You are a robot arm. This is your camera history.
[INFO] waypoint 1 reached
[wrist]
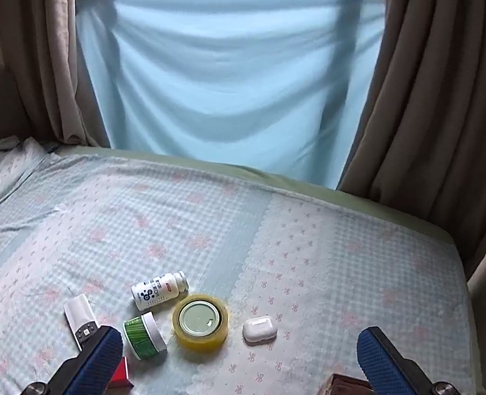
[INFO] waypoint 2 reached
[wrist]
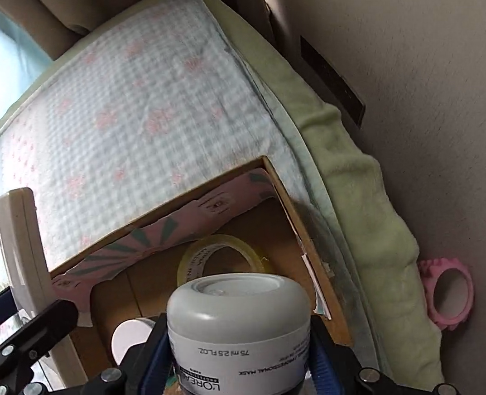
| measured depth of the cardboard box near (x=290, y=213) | 211 mm. |
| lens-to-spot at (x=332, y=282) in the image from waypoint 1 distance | 539 mm. |
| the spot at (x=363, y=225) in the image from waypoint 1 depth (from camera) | 682 mm. |
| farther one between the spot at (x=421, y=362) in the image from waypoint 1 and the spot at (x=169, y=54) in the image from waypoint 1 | The spot at (x=169, y=54) in the image from waypoint 1. |
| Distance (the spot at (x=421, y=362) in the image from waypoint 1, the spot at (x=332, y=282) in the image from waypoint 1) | 257 mm. |
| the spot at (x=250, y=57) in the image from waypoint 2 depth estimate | 390 mm. |
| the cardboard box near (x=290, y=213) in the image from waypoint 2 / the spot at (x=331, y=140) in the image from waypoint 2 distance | 171 mm. |
